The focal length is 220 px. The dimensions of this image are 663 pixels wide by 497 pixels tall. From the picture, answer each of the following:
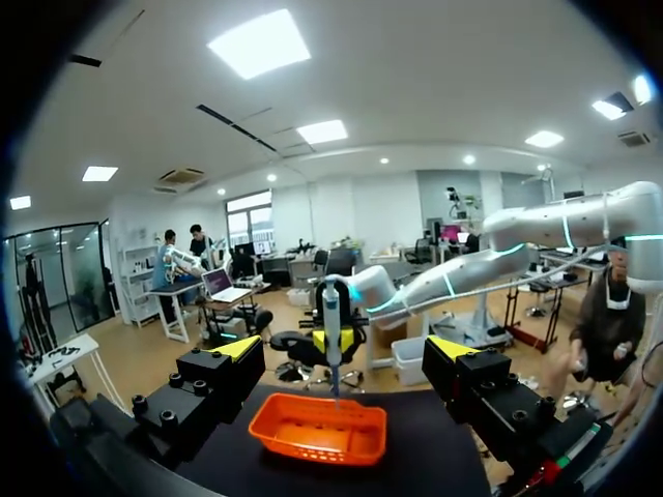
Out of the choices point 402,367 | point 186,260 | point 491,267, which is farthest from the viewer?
point 186,260

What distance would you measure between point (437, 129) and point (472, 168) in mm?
2481

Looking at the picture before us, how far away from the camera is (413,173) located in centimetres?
481.8

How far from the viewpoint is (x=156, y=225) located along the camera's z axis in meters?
3.378

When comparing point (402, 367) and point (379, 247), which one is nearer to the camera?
point (402, 367)

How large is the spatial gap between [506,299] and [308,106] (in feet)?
12.519

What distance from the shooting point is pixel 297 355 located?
1.283m

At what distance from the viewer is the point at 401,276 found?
1984mm

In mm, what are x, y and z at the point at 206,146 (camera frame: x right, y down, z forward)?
(-1839, -1525, 2277)

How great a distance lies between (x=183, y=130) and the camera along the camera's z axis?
1680mm

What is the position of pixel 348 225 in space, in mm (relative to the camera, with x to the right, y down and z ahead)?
(143, -784, 5087)

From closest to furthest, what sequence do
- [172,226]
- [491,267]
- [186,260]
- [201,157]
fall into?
[491,267] → [186,260] → [201,157] → [172,226]

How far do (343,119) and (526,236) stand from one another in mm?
2697

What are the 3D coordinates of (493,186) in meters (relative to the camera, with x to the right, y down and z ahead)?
(3.919, -1.871, 4.509)

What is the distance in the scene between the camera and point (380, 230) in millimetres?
5076

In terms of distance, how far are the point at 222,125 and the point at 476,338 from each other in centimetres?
356.3

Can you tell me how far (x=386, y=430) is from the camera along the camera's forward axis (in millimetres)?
417

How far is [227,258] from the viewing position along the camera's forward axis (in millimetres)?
2829

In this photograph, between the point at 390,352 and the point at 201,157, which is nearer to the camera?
the point at 390,352

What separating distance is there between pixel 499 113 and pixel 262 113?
2.938m

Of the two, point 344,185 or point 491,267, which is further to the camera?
point 344,185

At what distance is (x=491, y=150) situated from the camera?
3025mm

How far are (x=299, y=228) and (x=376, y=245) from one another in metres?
1.916
